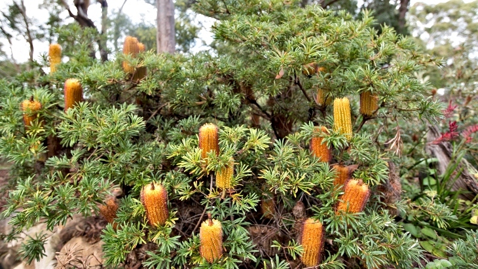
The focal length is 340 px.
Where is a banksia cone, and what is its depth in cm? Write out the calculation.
Pixel: (211, 240)
Edges: (209, 216), (211, 262)
Apparent size = sqrt((211 - 209)^2 + (262 - 216)^2) = 46 px
Physical size: about 14.5 cm
Distance from the camera = focal length * physical size / apparent size = 340 * 14.5 / 46 = 107.2 cm
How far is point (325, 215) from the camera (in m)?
1.208
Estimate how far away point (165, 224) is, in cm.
116.6
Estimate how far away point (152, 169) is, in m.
1.363
